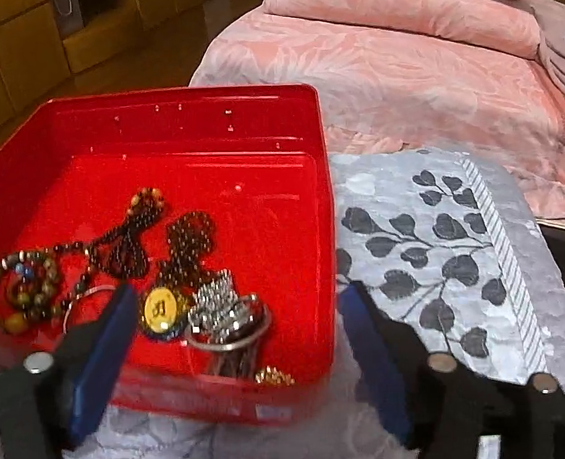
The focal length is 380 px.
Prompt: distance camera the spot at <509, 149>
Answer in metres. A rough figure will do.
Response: Roughly 0.56 m.

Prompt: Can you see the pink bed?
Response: yes

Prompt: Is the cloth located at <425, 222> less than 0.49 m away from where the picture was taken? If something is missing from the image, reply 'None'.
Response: yes

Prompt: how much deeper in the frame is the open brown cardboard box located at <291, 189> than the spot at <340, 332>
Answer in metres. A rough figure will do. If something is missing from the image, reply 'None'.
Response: None

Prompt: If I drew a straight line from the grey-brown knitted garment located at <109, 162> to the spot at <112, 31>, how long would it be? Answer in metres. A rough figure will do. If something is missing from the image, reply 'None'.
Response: None

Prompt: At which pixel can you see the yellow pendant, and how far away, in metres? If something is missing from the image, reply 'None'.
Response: <161, 308>, 0.21 m

